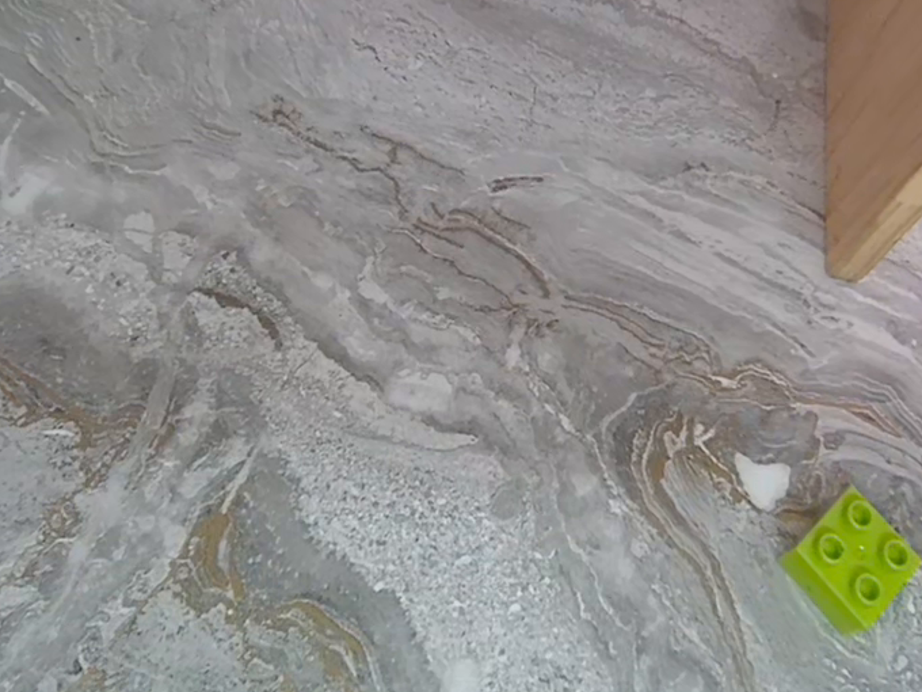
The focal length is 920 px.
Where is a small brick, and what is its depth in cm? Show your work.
Position in the image: (853, 563)
Edges: (815, 602), (890, 527)
Apparent size = √((890 - 815)² + (602 - 527)²) = 106 px
True size ≈ 3.6 cm
Distance = focal length · true size / apparent size = 920 · 3.6 / 106 = 31.2 cm
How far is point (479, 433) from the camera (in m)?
0.332
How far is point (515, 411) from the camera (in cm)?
33.7
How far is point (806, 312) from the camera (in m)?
0.371
